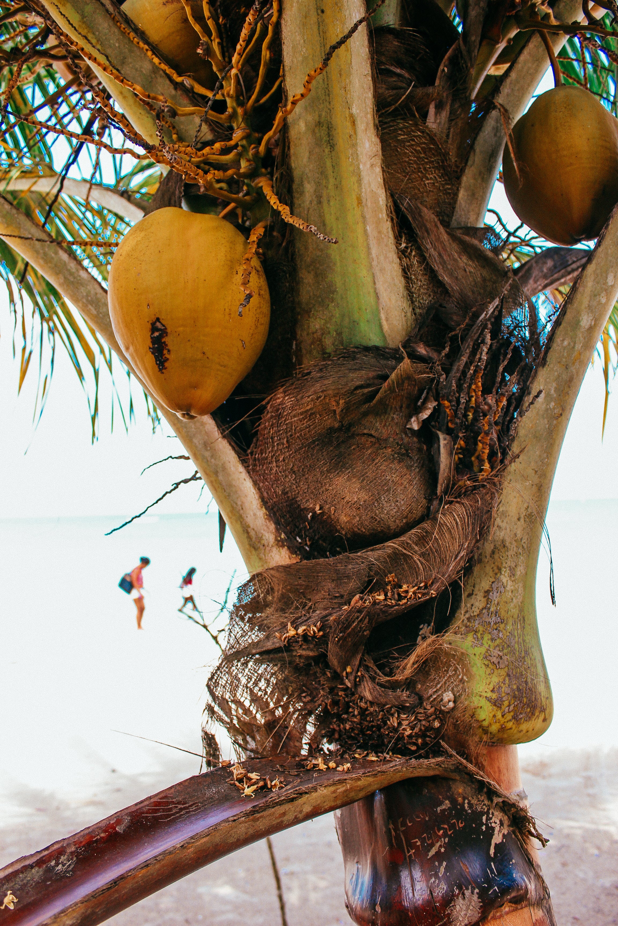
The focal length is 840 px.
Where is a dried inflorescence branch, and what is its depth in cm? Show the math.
Location: (247, 264)
Endpoints: (240, 315), (258, 222)
Apparent size = sqrt((258 - 240)**2 + (315 - 222)**2) = 95 px
Actual size ~ 10.1 cm
Distance from the camera = focal length * actual size / apparent size = 840 * 10.1 / 95 = 89.3 cm
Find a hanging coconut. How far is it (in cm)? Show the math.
Location: (186, 307)
Endpoints: (169, 207), (205, 413)
Apparent size = sqrt((205 - 169)**2 + (413 - 207)**2) = 209 px
Actual size ~ 22.4 cm
Distance from the camera = focal length * actual size / apparent size = 840 * 22.4 / 209 = 90.0 cm
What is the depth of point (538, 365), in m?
1.03
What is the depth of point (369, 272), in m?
1.01
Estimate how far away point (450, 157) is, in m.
1.14
